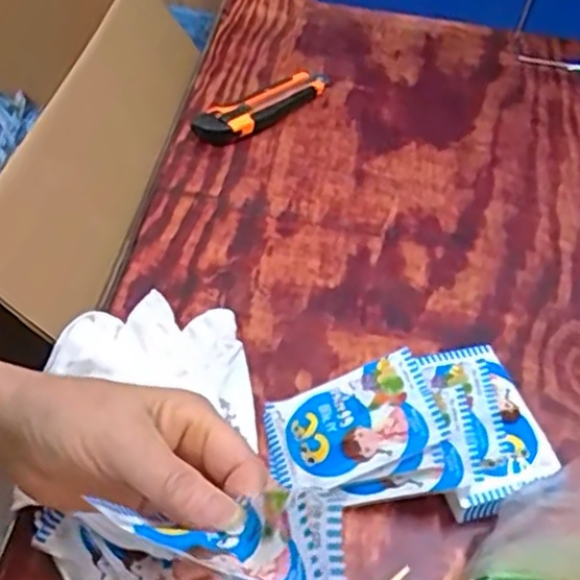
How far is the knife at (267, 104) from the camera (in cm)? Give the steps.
Edges: (194, 135), (328, 81)
True size across the view ≈ 13.5 cm
Size in the image = √((328 - 194)² + (135 - 81)²) = 144 px
Focal length ≈ 750 px
Distance = focal length × true size / size in the image = 750 × 13.5 / 144 = 70.3 cm
